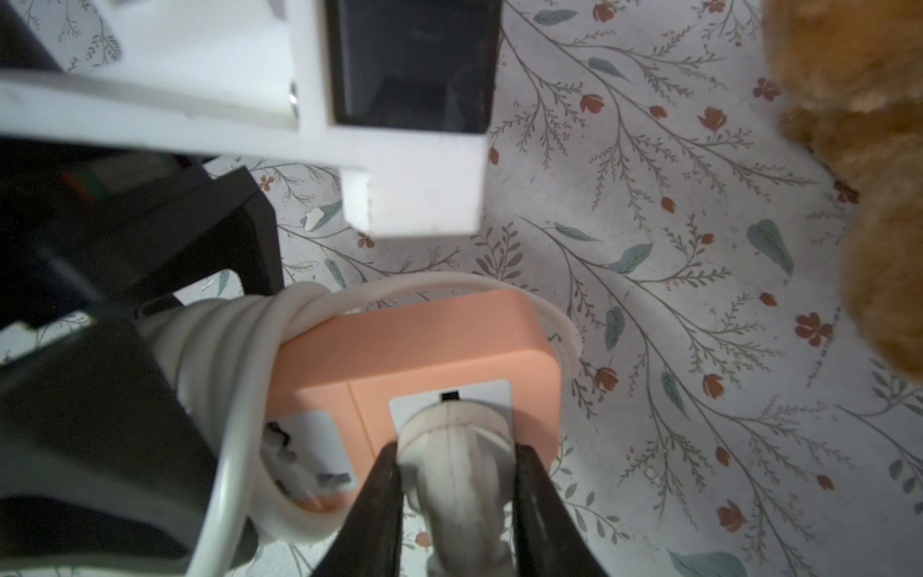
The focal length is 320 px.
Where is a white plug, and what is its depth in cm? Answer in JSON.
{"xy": [456, 449], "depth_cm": 7.4}
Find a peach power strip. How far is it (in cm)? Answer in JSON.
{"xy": [382, 363], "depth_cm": 8.4}
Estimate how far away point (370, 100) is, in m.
0.06
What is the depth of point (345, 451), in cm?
9.1
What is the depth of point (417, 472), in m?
0.08
